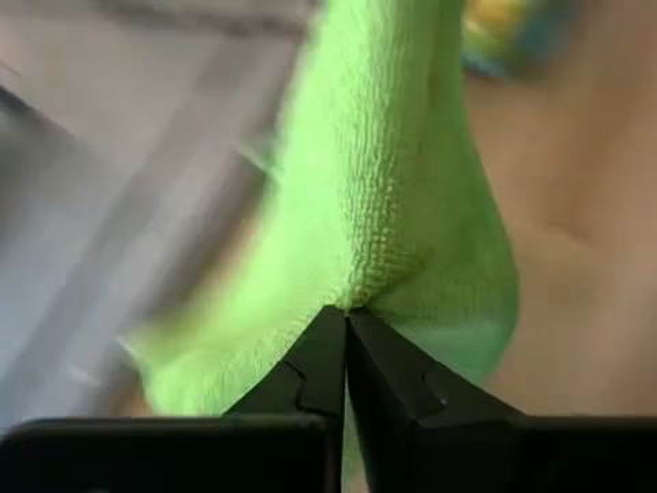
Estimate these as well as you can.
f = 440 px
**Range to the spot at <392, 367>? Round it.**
Roughly 7 cm.

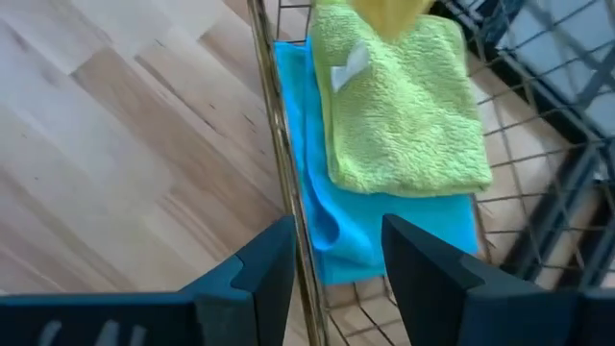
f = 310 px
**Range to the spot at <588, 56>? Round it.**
Roughly 32 cm.

